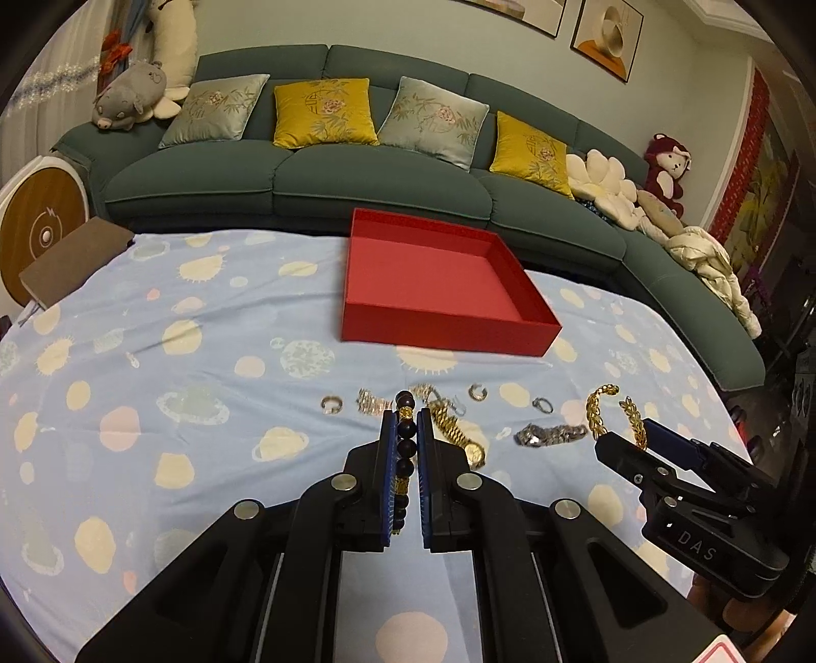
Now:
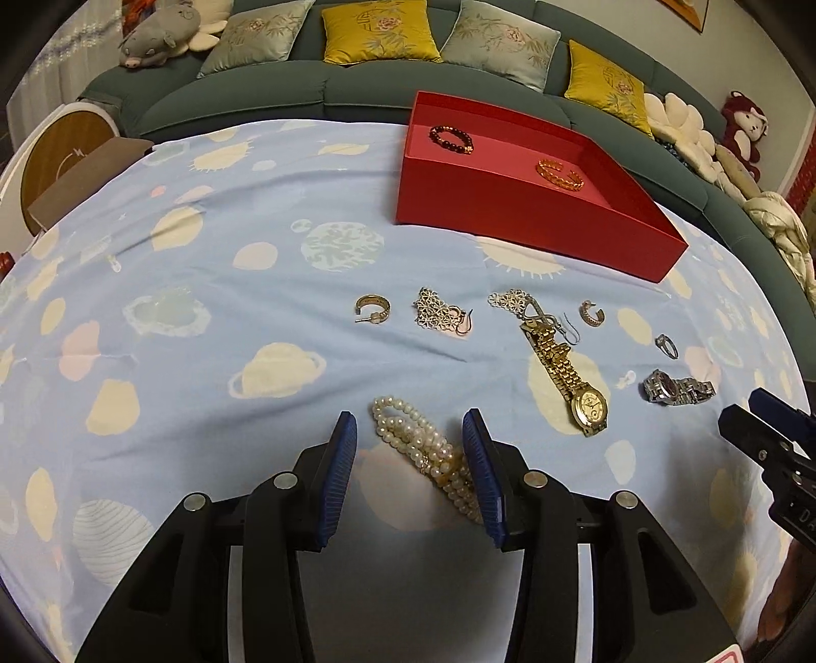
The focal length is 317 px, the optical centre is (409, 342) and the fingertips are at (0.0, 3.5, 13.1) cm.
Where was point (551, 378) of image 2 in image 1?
[446, 438]
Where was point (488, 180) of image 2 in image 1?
[402, 312]
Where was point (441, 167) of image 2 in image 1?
[370, 307]
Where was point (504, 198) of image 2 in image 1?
[412, 322]
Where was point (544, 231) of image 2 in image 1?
[445, 337]
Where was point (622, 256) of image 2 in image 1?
[507, 344]
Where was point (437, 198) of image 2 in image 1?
[367, 325]
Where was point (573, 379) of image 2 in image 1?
[460, 437]
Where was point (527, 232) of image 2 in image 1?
[432, 339]
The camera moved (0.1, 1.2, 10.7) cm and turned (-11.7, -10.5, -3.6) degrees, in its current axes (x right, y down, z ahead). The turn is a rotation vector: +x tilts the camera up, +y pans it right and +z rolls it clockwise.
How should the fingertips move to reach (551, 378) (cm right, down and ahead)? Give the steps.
In image 1: (446, 438)
Lens distortion: too large to triangulate
Estimated depth ≈ 14.9 cm
Right of the camera ≈ 7.2 cm
Down from the camera ≈ 1.8 cm
From the fingertips = (right, down, depth) - fingertips = (7.2, 1.8, 14.9) - (0.0, 3.5, 13.1) = (7.2, -1.7, 1.8) cm
Between the fingers? no
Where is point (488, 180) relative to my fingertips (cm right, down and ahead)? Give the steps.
In image 1: (402, 312)
Lens distortion: too large to triangulate
Estimated depth ≈ 16.6 cm
Right of the camera ≈ 4.6 cm
Down from the camera ≈ -9.6 cm
From the fingertips = (right, down, depth) - fingertips = (4.6, -9.6, 16.6) - (0.0, 3.5, 13.1) = (4.6, -13.1, 3.5) cm
Between the fingers? no
